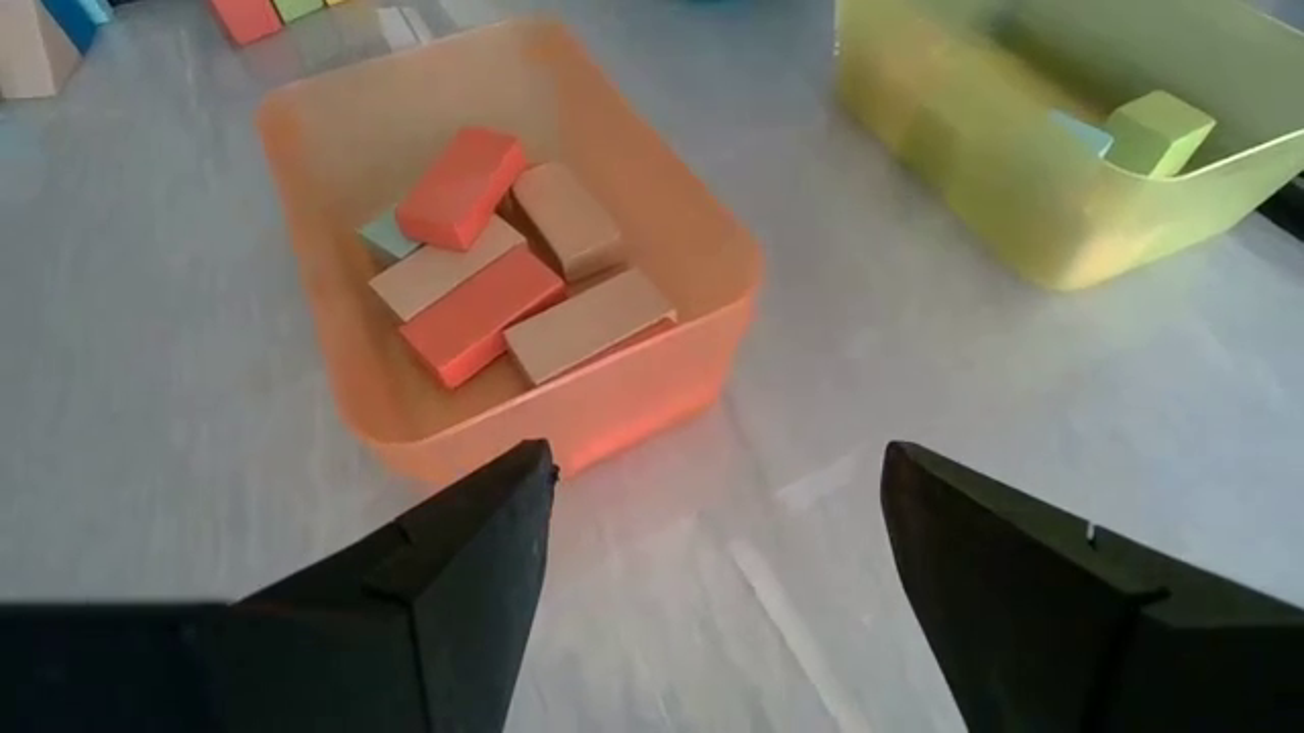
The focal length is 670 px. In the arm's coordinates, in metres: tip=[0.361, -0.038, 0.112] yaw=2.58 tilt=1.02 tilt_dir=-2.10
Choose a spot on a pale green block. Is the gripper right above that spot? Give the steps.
Pale green block: pixel (1156, 125)
Spot straight below the gripper: (711, 658)
Gap right in the picture ≈ 0.205 m
Gap up in the picture ≈ 0.208 m
Picture right, in the arm's axes = (cos(yaw), sin(yaw)) = (cos(2.58), sin(2.58)) = (-0.846, 0.533)
Picture up, in the arm's axes = (-sin(yaw), cos(yaw)) = (-0.533, -0.846)
Move = gap right · picture right + gap up · picture up = 0.205 · (-0.846, 0.533) + 0.208 · (-0.533, -0.846) = (-0.284, -0.067) m
New position = tip + move = (0.361, -0.038) + (-0.284, -0.067) = (0.077, -0.105) m
Length of the move = √((-0.284)² + (-0.067)²) = 0.292 m
Lined up (within 0.02 m)? 0.292 ≥ 0.02, so no
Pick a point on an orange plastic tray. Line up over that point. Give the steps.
Orange plastic tray: pixel (359, 123)
Spot straight below the gripper: (711, 658)
Gap right in the picture ≈ -0.137 m
Gap up in the picture ≈ 0.196 m
Picture right, in the arm's axes = (cos(yaw), sin(yaw)) = (cos(2.58), sin(2.58)) = (-0.846, 0.533)
Picture up, in the arm's axes = (-sin(yaw), cos(yaw)) = (-0.533, -0.846)
Move = gap right · picture right + gap up · picture up = -0.137 · (-0.846, 0.533) + 0.196 · (-0.533, -0.846) = (0.011, -0.239) m
New position = tip + move = (0.361, -0.038) + (0.011, -0.239) = (0.372, -0.277) m
Length of the move = √(0.011² + (-0.239)²) = 0.239 m
Lined up before the move (within 0.02 m)? 0.239 ≥ 0.02, so no
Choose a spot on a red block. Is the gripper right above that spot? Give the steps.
Red block: pixel (445, 210)
Spot straight below the gripper: (711, 658)
Gap right in the picture ≈ -0.098 m
Gap up in the picture ≈ 0.160 m
Picture right, in the arm's axes = (cos(yaw), sin(yaw)) = (cos(2.58), sin(2.58)) = (-0.846, 0.533)
Picture up, in the arm's axes = (-sin(yaw), cos(yaw)) = (-0.533, -0.846)
Move = gap right · picture right + gap up · picture up = -0.098 · (-0.846, 0.533) + 0.160 · (-0.533, -0.846) = (-0.002, -0.188) m
New position = tip + move = (0.361, -0.038) + (-0.002, -0.188) = (0.359, -0.226) m
Length of the move = √((-0.002)² + (-0.188)²) = 0.188 m
Lined up (within 0.02 m)? 0.188 ≥ 0.02, so no
